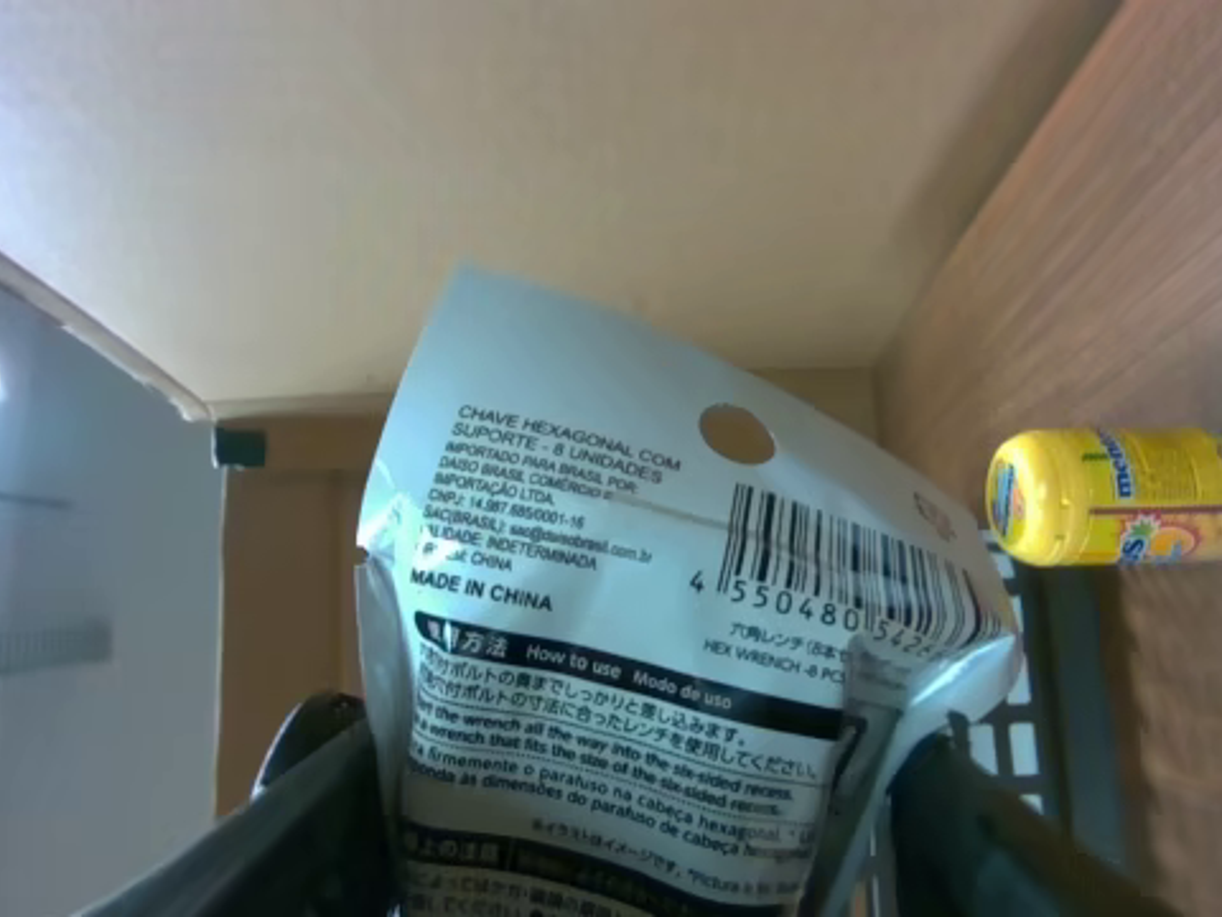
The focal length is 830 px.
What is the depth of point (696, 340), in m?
0.841
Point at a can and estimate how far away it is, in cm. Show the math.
Position in the image: (1101, 495)
Opposite edges: (1129, 431), (1129, 564)
Apparent size = 564 - 431 = 133 px
True size ~ 5.3 cm
Depth = focal length * true size / apparent size = 830 * 5.3 / 133 = 33.1 cm
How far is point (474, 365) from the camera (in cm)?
9.1
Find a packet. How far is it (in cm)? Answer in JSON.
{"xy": [683, 627], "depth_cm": 8.0}
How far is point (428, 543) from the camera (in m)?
0.081
